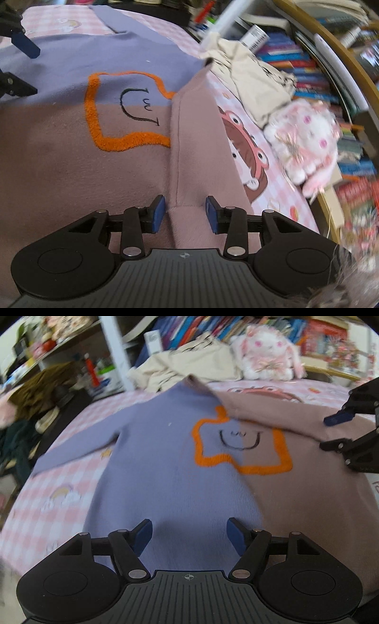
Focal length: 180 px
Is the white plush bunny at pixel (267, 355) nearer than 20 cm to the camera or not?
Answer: no
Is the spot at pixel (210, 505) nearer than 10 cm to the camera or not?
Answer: no
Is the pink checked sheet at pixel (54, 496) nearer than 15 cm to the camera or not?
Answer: no
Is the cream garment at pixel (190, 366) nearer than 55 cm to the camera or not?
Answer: yes
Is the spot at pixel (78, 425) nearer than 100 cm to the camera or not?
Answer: yes
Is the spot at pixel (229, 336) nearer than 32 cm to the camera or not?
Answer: no
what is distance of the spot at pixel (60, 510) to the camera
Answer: Roughly 21.6 cm from the viewpoint.
